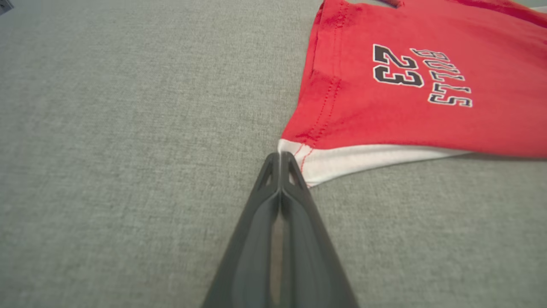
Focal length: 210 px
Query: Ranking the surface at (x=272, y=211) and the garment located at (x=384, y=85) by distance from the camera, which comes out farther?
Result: The garment located at (x=384, y=85).
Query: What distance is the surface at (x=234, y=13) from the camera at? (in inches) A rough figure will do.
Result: 7 inches.
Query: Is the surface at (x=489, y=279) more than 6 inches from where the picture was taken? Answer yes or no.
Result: No.
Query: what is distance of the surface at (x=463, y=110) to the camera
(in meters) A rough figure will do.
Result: 0.12 meters.
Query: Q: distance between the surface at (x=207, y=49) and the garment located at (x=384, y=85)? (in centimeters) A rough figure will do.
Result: 12 centimeters.
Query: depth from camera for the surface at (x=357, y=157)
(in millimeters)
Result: 103 millimeters.
